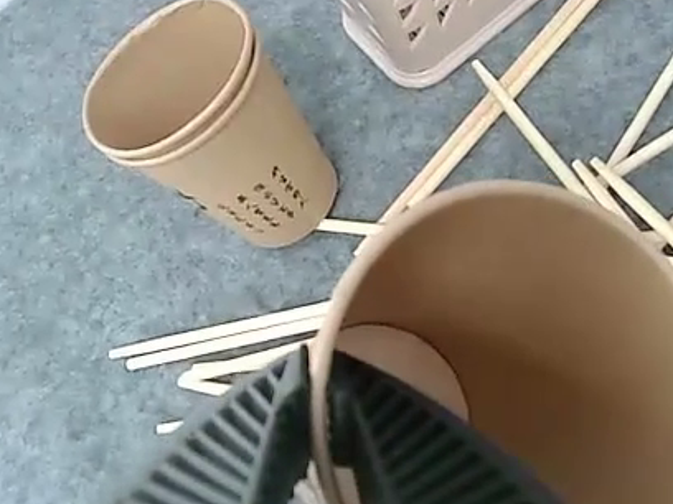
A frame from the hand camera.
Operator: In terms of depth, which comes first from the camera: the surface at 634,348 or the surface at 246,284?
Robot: surface at 634,348
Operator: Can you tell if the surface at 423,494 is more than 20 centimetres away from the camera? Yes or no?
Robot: No
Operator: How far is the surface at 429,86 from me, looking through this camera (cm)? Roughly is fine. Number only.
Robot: 35
